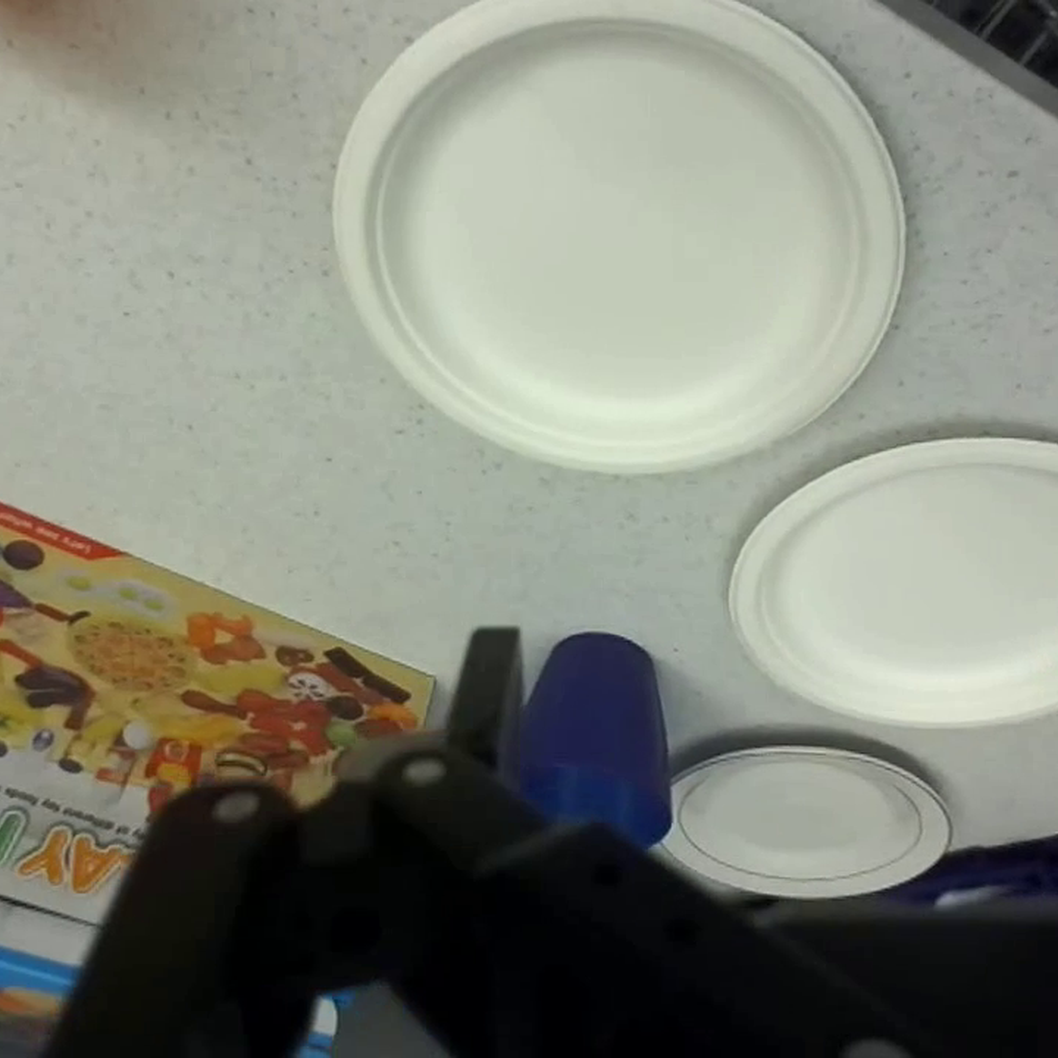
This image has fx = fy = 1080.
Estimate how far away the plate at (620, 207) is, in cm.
35.4
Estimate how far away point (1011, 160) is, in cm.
31.8
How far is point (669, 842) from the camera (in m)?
0.62
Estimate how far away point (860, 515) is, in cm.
42.6
